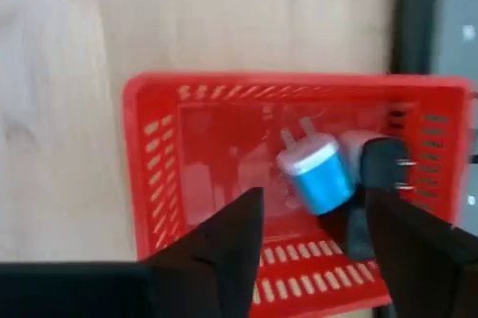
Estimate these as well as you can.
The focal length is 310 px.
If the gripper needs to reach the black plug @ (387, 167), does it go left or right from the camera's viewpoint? right
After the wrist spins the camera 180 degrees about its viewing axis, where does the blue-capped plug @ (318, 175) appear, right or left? left
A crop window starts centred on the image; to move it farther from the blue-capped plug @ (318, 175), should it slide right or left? left
